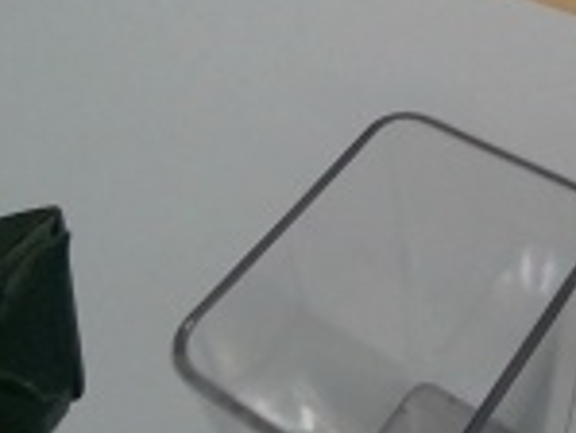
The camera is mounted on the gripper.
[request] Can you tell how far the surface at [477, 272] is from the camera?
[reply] 16.2 cm
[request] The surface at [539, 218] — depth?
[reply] 14.1 cm
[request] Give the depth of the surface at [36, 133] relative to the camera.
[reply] 31.4 cm
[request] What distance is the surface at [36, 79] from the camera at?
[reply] 33.4 cm
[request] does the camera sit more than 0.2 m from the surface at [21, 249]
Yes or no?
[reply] No
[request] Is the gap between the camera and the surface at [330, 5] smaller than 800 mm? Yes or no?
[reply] Yes
